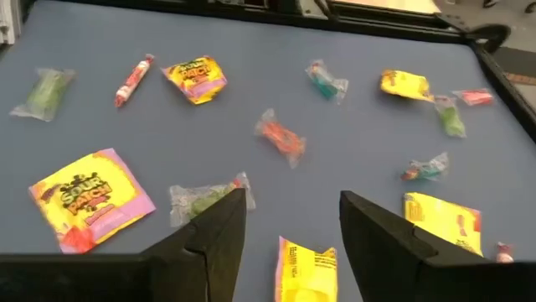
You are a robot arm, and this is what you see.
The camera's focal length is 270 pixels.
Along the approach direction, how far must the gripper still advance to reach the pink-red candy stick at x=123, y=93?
22.0 centimeters.
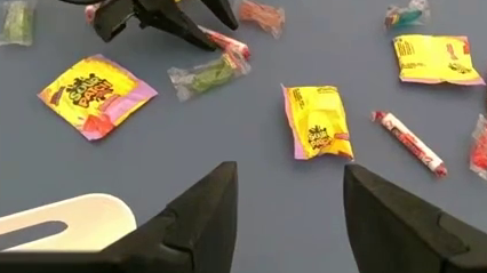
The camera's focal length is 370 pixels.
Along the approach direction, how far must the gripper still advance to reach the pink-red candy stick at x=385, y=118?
22.0 centimeters.
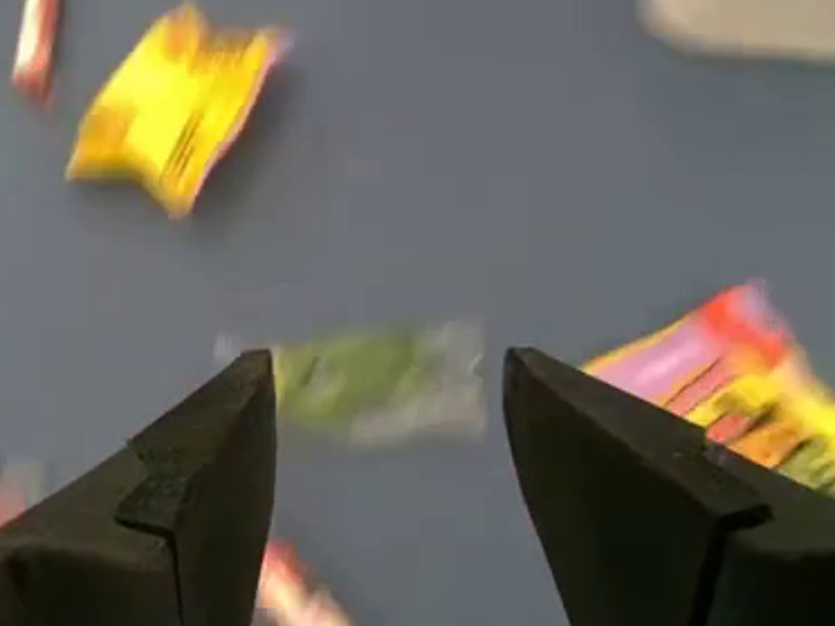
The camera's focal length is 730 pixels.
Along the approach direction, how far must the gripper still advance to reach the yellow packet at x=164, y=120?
14.9 centimeters.
